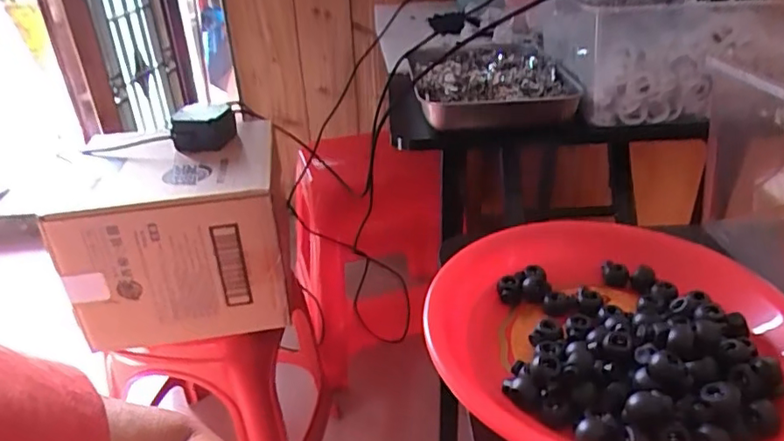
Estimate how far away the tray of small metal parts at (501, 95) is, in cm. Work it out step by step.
Endpoints: (414, 92), (580, 84)
Real span ~ 21.8 cm
Apparent span = sqrt((580 - 414)**2 + (92 - 84)**2) = 166 px
Focal length ~ 580 px
Distance from the camera = focal length * real span / apparent span = 580 * 21.8 / 166 = 76.2 cm
